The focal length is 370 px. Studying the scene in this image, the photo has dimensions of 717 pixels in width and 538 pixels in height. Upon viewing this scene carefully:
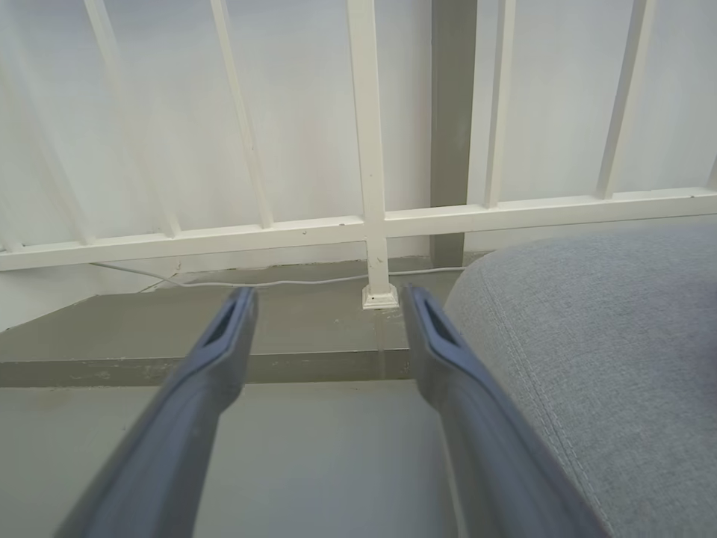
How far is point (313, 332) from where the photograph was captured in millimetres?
682

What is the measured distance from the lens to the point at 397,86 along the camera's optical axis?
30.64 inches

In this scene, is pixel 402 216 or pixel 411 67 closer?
pixel 402 216

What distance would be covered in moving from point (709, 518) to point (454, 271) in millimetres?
687

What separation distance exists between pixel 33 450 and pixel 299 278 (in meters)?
0.60

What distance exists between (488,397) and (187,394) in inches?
2.35

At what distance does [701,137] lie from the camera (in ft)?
2.53

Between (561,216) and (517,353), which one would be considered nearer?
(517,353)

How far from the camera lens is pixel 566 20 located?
69.4 cm

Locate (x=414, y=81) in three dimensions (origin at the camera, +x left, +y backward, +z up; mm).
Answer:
(-116, -775, 391)

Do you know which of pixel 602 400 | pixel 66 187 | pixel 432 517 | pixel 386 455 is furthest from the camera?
pixel 66 187

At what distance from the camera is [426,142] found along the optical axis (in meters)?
0.84

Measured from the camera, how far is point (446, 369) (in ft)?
0.27

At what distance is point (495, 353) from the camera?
0.30 metres

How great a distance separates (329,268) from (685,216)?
667 millimetres

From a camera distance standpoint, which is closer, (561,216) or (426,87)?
(561,216)

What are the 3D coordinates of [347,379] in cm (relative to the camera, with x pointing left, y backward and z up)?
(2.0, -66.0, -20.0)

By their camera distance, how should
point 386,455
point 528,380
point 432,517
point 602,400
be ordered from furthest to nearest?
1. point 386,455
2. point 432,517
3. point 528,380
4. point 602,400

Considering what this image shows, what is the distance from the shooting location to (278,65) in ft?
2.44

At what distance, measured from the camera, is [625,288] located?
0.947 ft

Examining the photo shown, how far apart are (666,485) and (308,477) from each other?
0.45 m

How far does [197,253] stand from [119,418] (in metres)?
0.34

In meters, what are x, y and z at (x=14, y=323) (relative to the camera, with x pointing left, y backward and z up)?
(0.815, -0.764, -0.132)
